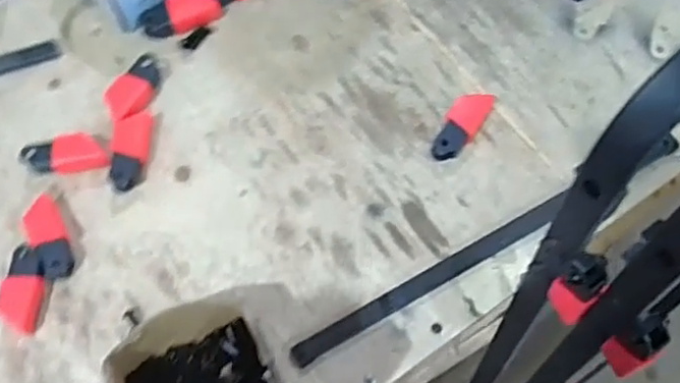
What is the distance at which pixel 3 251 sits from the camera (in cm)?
68.1

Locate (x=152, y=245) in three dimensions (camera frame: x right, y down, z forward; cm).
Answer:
(-19.9, 5.8, 69.3)

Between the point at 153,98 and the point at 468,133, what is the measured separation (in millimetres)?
354

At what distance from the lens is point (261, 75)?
0.80 metres

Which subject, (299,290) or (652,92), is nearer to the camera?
(652,92)

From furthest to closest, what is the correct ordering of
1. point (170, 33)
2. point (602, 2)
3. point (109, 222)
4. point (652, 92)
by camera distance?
point (602, 2) > point (170, 33) > point (109, 222) > point (652, 92)

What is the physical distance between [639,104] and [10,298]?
57.0cm

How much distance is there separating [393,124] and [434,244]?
0.15 meters

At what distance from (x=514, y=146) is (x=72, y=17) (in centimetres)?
53.9

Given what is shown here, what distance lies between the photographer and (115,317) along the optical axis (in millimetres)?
655

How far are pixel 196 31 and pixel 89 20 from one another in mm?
135

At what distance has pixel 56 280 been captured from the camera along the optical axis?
66.6 cm

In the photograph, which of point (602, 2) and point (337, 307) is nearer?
point (337, 307)

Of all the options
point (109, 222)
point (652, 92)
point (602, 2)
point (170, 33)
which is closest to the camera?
point (652, 92)

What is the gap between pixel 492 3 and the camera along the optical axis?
0.87 m

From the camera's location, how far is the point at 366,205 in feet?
2.38

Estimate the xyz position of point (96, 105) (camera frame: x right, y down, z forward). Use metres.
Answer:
(-0.276, -0.096, 0.755)

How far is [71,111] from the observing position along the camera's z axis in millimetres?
753

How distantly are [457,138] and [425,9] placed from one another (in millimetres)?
193

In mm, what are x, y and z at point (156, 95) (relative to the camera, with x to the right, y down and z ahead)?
(-209, -107, 764)

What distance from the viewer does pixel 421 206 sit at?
0.73 m

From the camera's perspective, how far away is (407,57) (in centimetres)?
81.8

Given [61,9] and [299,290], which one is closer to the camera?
[299,290]
